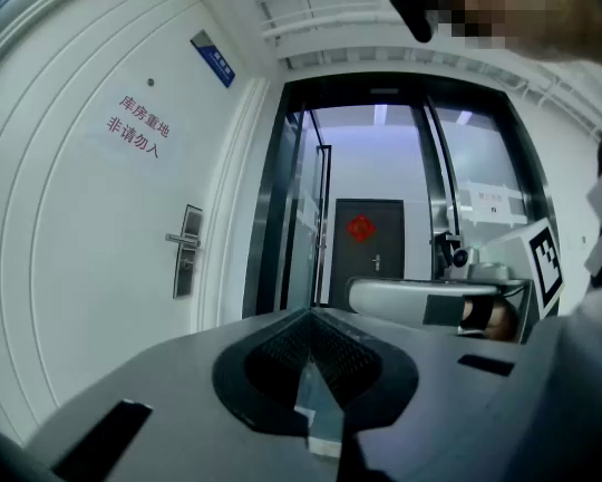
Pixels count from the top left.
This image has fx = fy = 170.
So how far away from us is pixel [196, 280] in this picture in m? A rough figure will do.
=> That's 0.6 m.
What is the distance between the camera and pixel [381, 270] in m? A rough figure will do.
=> Somewhere near 3.2 m.
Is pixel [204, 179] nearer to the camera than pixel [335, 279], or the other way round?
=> Pixel [204, 179] is nearer.
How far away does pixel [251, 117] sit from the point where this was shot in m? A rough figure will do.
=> Maybe 0.8 m.
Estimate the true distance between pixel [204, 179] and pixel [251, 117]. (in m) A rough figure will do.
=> The distance is about 0.5 m.
